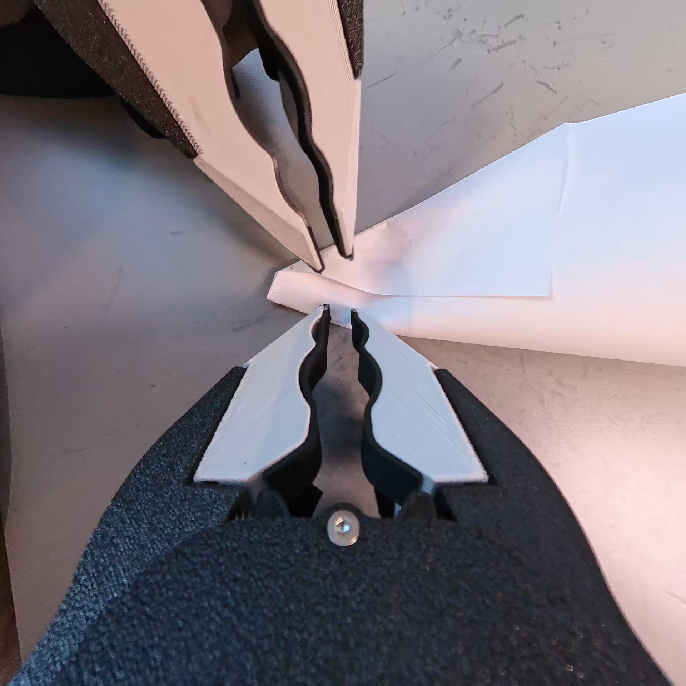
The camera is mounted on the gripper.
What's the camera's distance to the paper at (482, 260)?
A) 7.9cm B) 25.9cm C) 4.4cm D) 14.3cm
D)
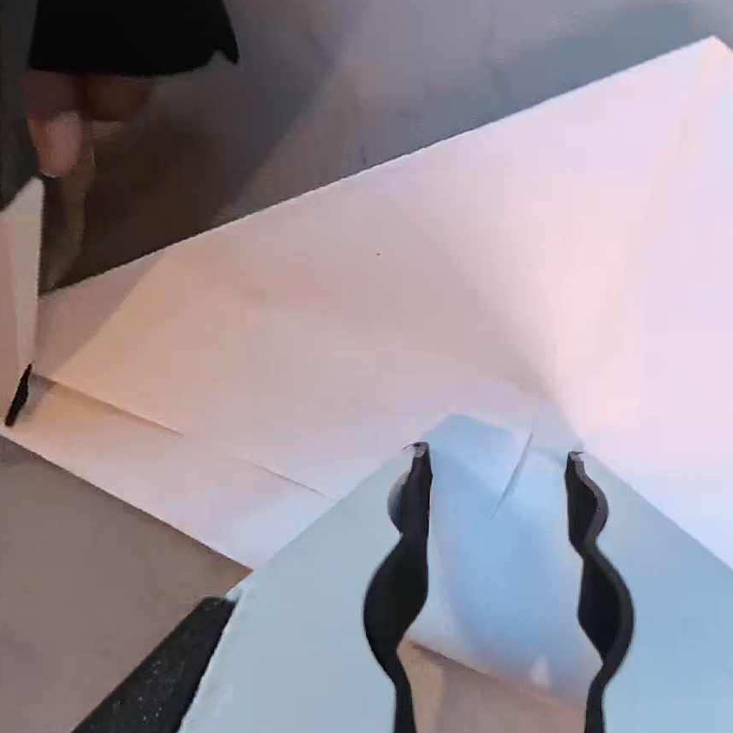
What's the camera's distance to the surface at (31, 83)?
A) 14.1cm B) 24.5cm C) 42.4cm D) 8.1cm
A)
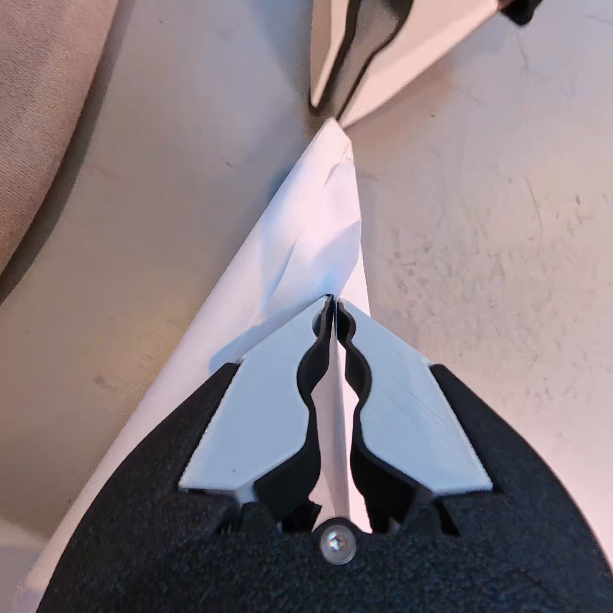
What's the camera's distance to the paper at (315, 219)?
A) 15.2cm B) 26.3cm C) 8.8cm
A)
